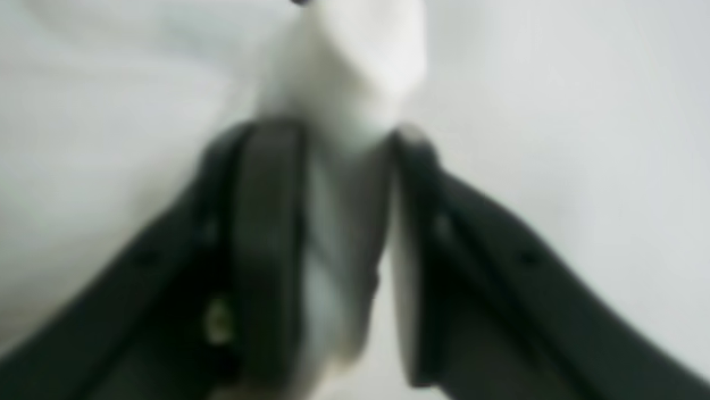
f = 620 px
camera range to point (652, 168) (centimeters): 16
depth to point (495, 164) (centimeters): 15
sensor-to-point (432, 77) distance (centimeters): 16
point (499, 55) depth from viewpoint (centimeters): 16
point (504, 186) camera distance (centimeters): 15
